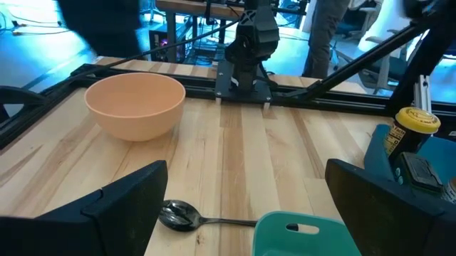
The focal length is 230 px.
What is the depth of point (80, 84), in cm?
49.8
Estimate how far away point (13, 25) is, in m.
3.350
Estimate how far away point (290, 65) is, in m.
3.012
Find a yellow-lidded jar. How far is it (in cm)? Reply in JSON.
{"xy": [410, 128], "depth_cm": 31.3}
